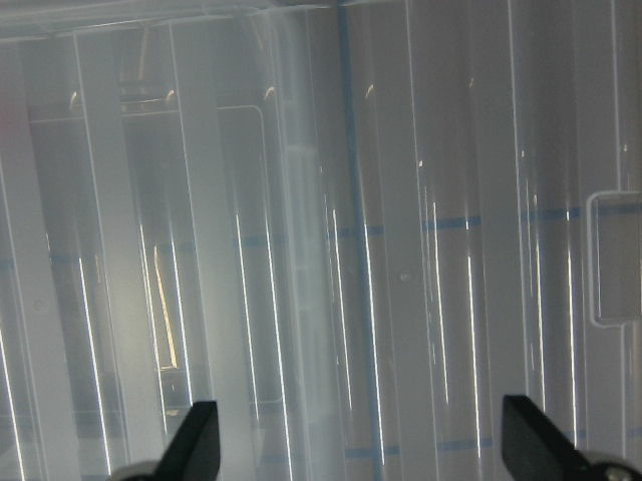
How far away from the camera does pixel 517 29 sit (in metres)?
0.455

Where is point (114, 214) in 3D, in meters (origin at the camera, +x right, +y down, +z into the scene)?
(-0.211, -0.026, 0.472)

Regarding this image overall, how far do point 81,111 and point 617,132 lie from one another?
21.00 inches

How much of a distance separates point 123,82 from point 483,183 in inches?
14.58

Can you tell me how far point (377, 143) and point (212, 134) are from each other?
0.165 meters

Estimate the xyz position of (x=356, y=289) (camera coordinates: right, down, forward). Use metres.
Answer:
(0.035, 0.050, 0.481)

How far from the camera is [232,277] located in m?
0.478

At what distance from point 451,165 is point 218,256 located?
9.97 inches

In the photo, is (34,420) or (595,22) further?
(34,420)

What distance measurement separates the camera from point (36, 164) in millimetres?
467

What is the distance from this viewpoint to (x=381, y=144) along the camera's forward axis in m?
0.467

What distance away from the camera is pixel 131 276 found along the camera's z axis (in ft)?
1.569

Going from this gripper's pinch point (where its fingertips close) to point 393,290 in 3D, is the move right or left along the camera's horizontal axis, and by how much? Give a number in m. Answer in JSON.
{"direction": "right", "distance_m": 0.061}

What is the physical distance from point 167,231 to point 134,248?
3.7cm

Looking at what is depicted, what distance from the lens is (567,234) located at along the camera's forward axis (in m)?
0.475

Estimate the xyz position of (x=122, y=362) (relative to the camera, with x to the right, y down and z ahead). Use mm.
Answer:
(-209, 127, 487)

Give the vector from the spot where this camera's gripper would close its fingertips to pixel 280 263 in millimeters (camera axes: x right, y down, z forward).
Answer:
(-55, -35, 317)

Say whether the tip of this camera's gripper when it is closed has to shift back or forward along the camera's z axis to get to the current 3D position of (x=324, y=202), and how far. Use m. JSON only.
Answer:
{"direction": "forward", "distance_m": 0.313}

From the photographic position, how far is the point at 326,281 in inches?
18.91

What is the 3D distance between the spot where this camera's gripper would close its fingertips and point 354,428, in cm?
36.5

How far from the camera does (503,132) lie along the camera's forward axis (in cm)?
46.5

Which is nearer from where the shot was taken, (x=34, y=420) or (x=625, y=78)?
(x=625, y=78)

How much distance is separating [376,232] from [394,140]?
9.4 centimetres

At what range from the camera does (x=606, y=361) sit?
487 mm
